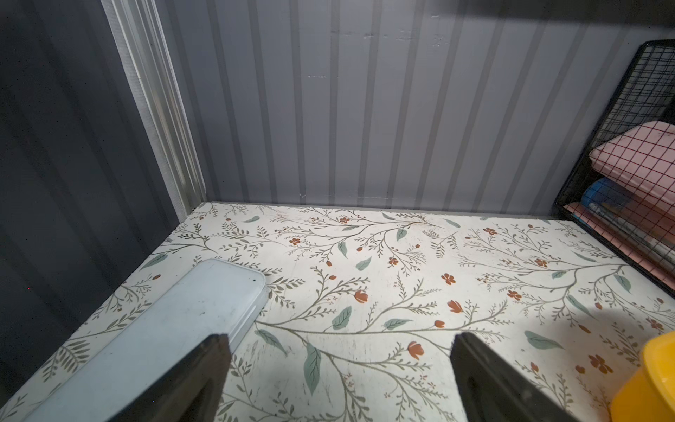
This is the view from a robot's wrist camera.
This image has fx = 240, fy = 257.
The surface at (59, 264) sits 25.3 centimetres from the camera.
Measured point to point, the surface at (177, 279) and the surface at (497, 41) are 51.3 centimetres apart.
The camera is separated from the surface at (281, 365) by 21.1 centimetres.
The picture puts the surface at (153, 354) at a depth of 18.5 centimetres.
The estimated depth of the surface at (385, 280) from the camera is 29.3 centimetres.
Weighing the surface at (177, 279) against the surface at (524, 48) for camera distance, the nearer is the surface at (177, 279).
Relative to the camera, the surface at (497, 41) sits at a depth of 32.7 centimetres.
